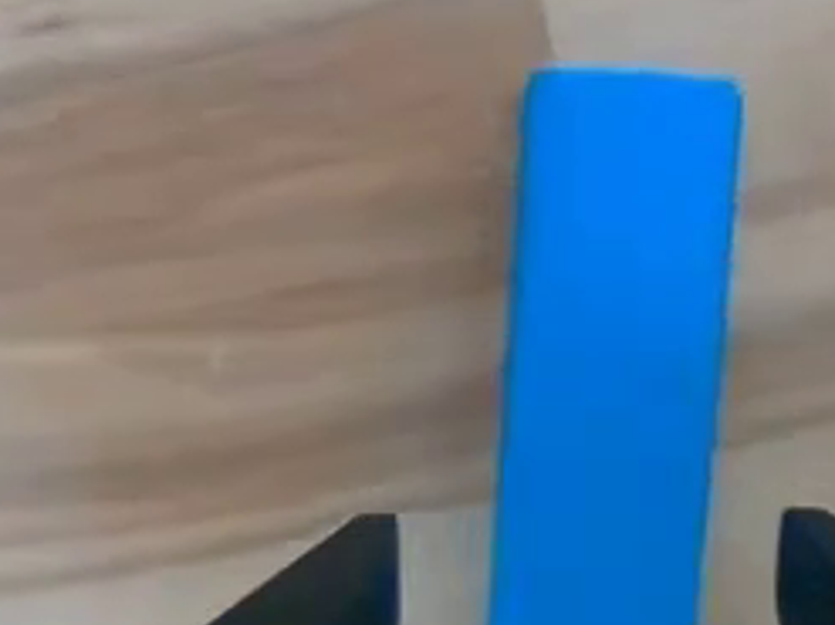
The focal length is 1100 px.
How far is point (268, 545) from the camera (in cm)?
14.4
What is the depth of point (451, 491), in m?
0.144
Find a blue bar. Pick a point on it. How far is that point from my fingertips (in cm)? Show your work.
Where the fingertips would meet: pixel (601, 555), depth ≈ 10.9 cm
Blue bar: pixel (613, 400), depth ≈ 12.8 cm
Forward = object depth − fingertip depth = 12.8 − 10.9 = 1.9 cm
Right of the fingertips ≈ 0.3 cm
Down from the fingertips ≈ -1.5 cm
Total distance = √(forward² + right² + down²) = √(1.9² + 0.3² + (-1.5)²) = 2.4 cm
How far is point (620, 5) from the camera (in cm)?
13.7
